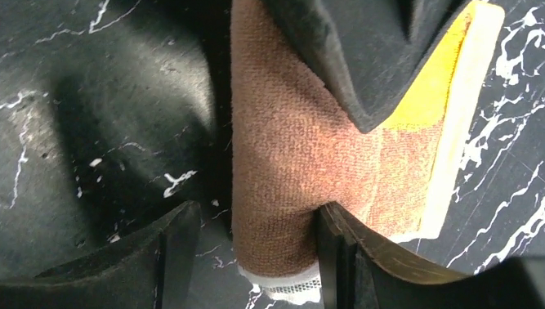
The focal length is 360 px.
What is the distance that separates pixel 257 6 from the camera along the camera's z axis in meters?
0.111

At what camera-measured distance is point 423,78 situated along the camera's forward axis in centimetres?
15.9

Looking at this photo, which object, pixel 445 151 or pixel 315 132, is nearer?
pixel 315 132

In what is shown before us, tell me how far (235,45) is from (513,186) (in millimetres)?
221

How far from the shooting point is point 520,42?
0.205m

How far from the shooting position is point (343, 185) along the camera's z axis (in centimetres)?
13.5

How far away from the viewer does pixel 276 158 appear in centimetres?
12.4

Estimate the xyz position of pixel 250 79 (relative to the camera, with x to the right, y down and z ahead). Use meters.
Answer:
(-0.007, -0.025, 0.119)

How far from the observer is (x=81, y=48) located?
122 mm

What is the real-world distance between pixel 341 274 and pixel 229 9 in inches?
4.10

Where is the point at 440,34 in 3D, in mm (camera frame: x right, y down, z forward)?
(41, -30, 88)

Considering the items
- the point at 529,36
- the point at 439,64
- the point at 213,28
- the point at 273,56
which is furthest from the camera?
the point at 529,36

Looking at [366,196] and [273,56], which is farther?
[366,196]

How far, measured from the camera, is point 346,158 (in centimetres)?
13.1

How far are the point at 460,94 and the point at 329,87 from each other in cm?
11.0

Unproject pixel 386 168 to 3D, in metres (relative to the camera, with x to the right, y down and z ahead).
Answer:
(0.054, 0.007, 0.167)

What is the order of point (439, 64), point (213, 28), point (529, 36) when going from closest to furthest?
point (213, 28)
point (439, 64)
point (529, 36)

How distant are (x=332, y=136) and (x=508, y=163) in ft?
0.560

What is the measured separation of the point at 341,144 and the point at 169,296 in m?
0.075

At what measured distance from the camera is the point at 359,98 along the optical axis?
93mm

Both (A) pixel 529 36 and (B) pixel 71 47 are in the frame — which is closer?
(B) pixel 71 47

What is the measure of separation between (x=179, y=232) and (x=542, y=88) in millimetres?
241

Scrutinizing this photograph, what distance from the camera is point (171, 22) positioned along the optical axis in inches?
5.16
